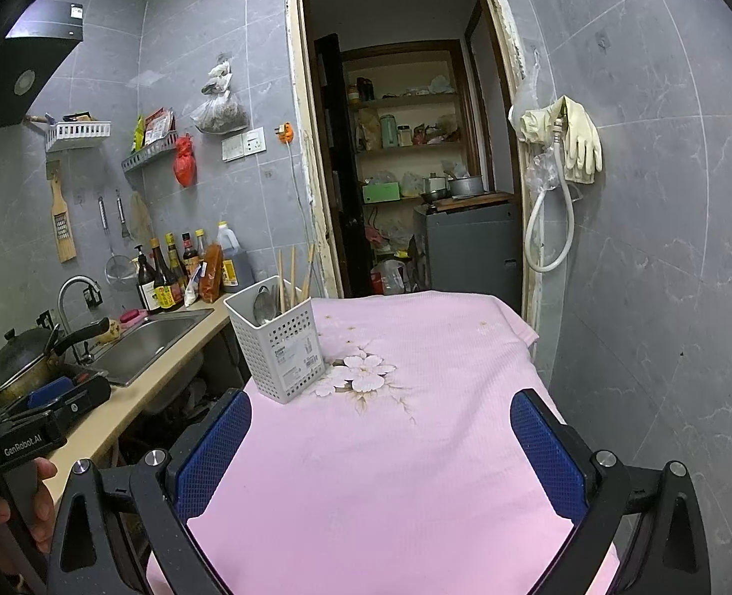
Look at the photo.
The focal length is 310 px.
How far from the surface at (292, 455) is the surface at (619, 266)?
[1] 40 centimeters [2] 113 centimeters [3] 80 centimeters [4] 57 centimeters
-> 3
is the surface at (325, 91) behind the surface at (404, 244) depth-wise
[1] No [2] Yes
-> 1
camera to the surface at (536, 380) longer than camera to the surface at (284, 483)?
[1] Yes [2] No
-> 1
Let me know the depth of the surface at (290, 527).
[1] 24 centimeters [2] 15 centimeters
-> 1
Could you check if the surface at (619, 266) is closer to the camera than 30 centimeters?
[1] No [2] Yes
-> 1
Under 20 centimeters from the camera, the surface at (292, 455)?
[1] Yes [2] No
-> 2
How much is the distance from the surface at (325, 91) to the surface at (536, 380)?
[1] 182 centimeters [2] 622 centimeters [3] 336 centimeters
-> 1
